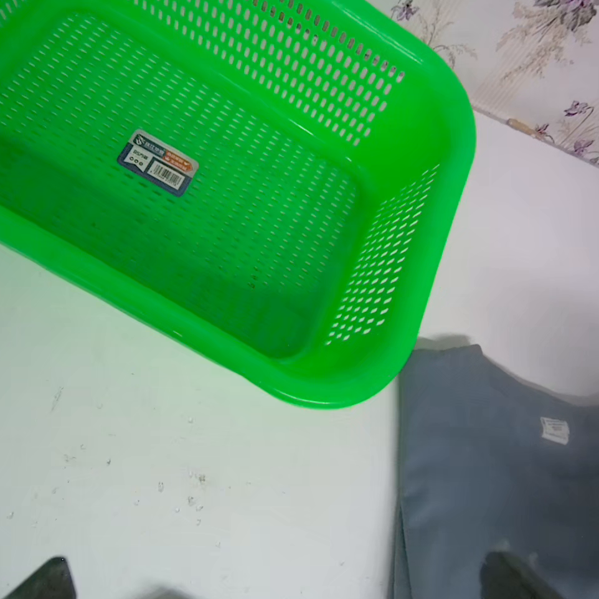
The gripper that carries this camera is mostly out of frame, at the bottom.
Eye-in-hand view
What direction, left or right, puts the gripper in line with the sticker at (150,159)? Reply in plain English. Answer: With the gripper as reference, the sticker at (150,159) sits to the left.
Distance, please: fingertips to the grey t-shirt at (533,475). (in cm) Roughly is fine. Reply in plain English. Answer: From the fingertips, the distance to the grey t-shirt at (533,475) comes to 32 centimetres.
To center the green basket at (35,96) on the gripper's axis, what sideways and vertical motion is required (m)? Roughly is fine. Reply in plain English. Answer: To line the gripper up with the green basket at (35,96) in its own frame, it should move 0.19 metres to the left and 0.10 metres up.
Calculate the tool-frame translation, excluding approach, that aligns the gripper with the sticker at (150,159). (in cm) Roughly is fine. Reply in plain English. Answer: The in-plane displacement from the gripper axis to the sticker at (150,159) amounts to 10 centimetres to the left and 6 centimetres up.
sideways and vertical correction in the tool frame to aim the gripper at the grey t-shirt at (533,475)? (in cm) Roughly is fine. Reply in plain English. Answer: The sideways and vertical offset from the gripper's axis to the grey t-shirt at (533,475) is 20 centimetres to the right and 16 centimetres down.
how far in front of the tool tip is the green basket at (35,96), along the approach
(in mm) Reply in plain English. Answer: The remaining forward travel before the fingers are even with the green basket at (35,96) is 298 millimetres.
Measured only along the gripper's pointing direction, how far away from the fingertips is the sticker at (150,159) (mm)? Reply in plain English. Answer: The along-axis distance from the fingertips to the sticker at (150,159) works out to 290 millimetres.
